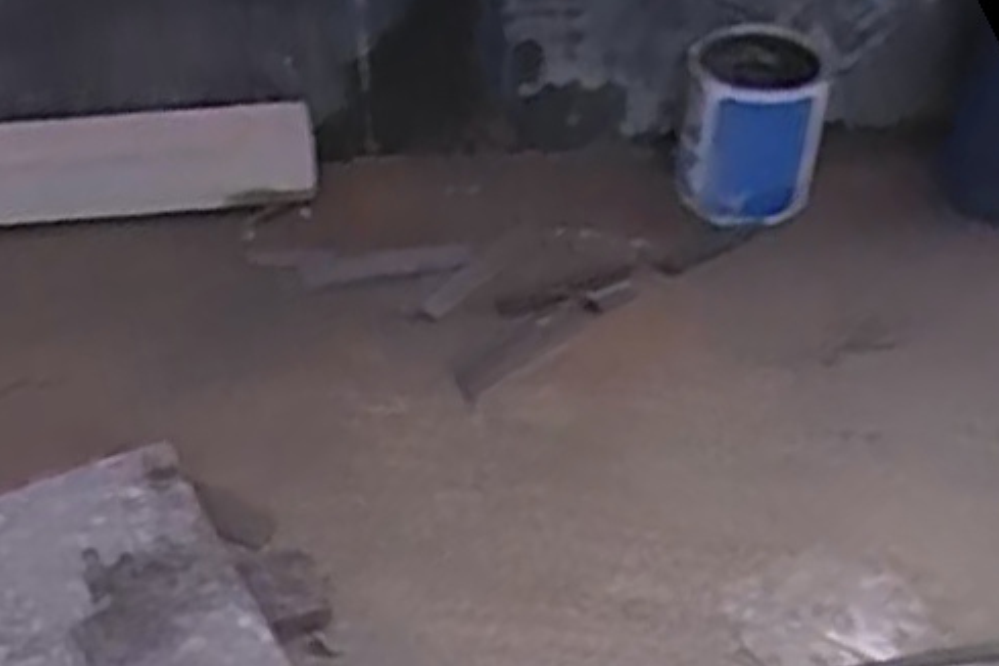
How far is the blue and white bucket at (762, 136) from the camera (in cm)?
107.7
